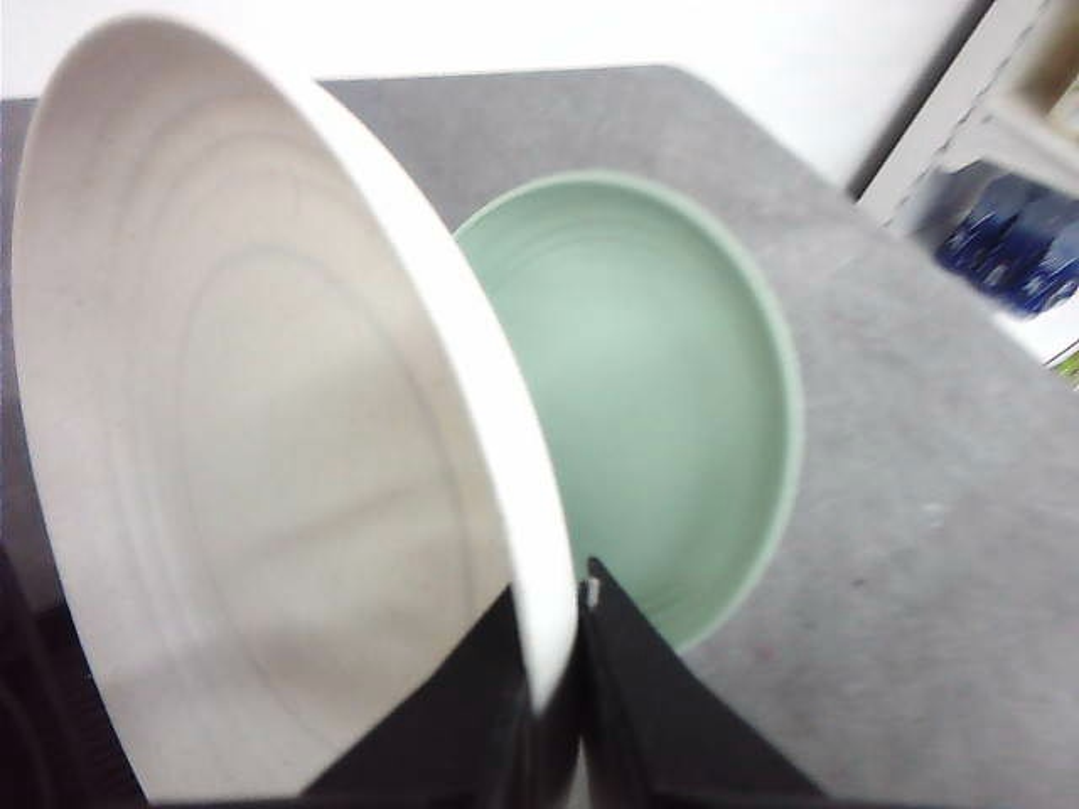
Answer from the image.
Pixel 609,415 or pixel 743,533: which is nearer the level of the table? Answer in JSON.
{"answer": "pixel 609,415"}

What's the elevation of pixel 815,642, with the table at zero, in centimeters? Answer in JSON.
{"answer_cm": 0.0}

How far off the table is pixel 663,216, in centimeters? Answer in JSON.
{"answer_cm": 18.0}

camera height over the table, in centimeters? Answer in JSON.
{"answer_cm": 32.8}

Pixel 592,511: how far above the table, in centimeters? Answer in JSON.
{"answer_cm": 7.2}

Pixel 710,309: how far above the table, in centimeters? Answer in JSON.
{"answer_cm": 16.3}

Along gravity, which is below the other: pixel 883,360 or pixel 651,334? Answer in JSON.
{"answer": "pixel 883,360"}

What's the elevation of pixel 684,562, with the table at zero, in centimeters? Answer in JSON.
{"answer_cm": 9.3}

